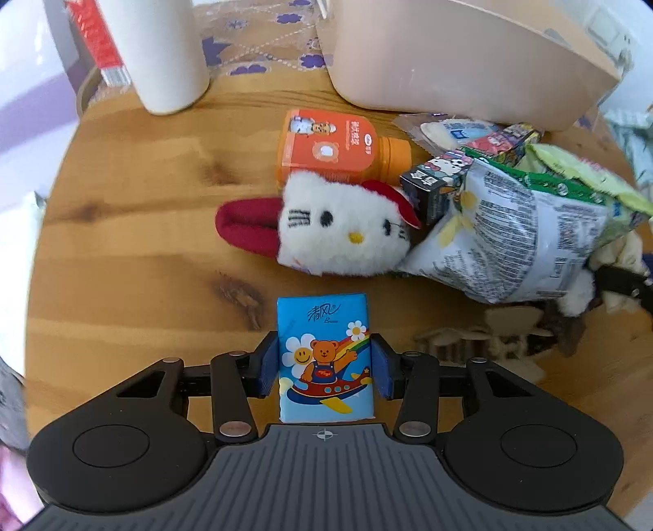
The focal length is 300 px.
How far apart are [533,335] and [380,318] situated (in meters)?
0.095

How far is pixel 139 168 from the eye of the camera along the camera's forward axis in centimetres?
17.5

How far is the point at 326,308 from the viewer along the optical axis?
130mm

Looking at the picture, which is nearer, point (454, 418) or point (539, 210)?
point (539, 210)

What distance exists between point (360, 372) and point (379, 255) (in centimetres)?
5.3

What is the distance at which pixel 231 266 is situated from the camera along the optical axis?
0.537ft

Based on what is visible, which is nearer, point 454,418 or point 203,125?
point 454,418

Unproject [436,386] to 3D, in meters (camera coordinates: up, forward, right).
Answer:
(-0.032, 0.079, 0.031)

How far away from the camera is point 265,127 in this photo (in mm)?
193

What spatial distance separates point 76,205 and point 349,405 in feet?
0.736

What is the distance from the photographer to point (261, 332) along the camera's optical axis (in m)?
0.156

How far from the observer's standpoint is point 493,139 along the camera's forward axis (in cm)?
17.2

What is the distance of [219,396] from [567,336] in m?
0.193

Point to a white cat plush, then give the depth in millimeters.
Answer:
(343, 225), 133 millimeters

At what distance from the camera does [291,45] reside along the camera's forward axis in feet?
0.738

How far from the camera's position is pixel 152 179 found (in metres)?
0.174

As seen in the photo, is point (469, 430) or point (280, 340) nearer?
point (469, 430)

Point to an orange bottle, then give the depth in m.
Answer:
(335, 143), 0.152 m

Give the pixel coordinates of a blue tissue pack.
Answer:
(325, 355)

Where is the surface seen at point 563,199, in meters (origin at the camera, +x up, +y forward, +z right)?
(0.033, 0.103, 0.106)
